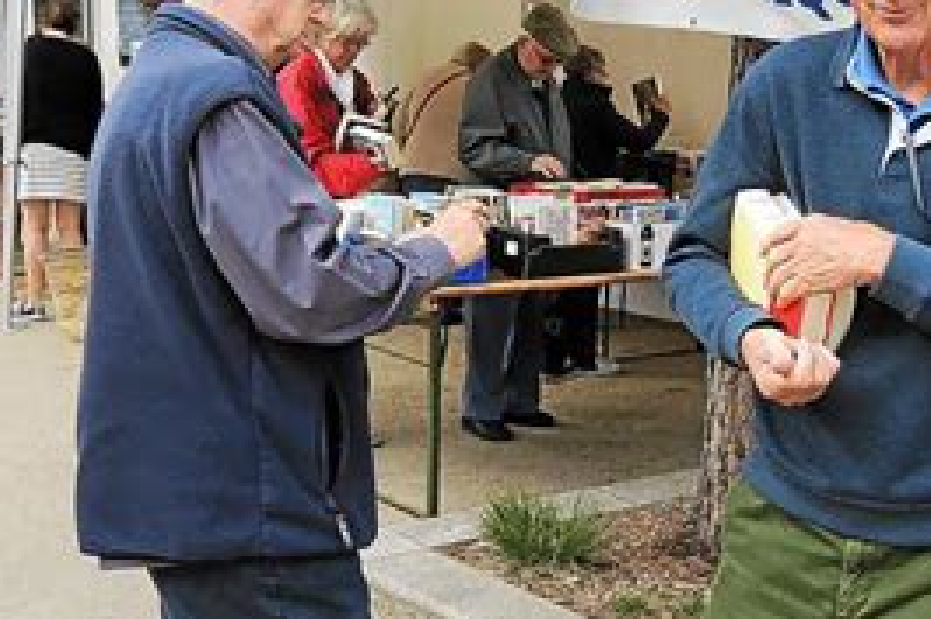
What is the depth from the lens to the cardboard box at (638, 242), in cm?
591.4
